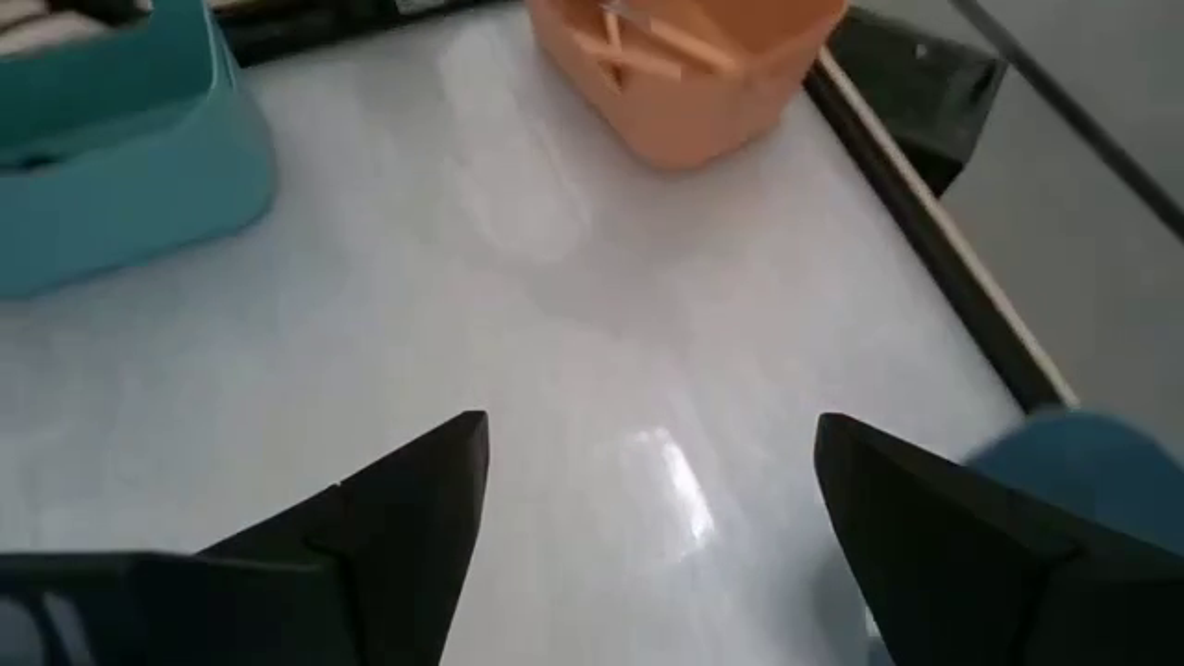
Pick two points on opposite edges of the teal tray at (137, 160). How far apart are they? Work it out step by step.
Physical size ≈ 18.1 cm
Edges: (80, 43), (148, 258)
Size in pixels = sqrt((148 - 80)^2 + (258 - 43)^2) = 225 px
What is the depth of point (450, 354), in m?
0.45
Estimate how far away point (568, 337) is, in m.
0.45
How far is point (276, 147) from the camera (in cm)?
52.9
